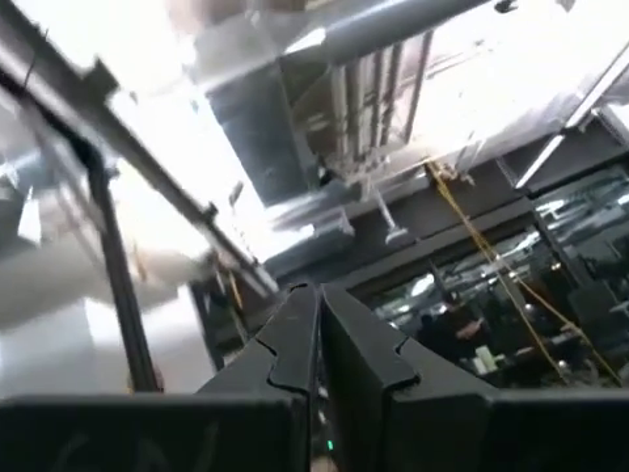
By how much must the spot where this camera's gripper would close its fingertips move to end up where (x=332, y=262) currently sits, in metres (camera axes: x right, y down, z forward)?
(0.192, 0.290, 4.852)

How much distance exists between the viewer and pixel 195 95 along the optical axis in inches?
92.99

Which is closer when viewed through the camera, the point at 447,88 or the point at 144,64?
the point at 144,64

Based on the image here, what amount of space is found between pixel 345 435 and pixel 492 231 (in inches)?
202.23

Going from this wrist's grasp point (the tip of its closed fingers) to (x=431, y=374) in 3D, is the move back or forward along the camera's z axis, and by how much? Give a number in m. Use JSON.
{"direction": "back", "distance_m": 0.045}

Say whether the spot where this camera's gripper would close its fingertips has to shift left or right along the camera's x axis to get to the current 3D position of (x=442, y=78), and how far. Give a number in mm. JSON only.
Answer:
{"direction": "right", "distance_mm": 1009}

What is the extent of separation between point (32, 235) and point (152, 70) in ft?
3.747

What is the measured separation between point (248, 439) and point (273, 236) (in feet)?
14.120

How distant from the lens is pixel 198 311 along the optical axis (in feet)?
12.393

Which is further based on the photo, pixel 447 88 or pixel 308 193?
pixel 308 193

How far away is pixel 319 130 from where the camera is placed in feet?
10.948

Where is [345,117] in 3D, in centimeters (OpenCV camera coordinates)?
(23.5, -92.5, 335.7)

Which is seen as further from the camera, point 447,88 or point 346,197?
point 346,197

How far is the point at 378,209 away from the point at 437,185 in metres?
0.739

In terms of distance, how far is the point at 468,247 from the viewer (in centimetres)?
480.7

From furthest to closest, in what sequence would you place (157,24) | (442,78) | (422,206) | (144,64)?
1. (422,206)
2. (442,78)
3. (144,64)
4. (157,24)

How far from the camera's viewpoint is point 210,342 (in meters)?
3.698

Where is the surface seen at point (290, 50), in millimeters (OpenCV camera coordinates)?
(-136, -1023, 2345)

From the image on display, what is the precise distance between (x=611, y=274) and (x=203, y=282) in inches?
159.76

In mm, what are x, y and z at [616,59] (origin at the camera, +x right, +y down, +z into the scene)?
(2647, -1549, 3909)

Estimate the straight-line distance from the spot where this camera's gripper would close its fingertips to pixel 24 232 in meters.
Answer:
2.635

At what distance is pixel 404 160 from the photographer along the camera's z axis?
4343mm

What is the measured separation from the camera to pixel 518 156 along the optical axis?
16.500ft

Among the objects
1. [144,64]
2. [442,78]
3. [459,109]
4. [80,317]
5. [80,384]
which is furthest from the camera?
[459,109]

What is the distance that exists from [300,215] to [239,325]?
124.7 cm

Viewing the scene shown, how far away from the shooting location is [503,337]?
4.276 meters

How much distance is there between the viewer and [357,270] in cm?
488.6
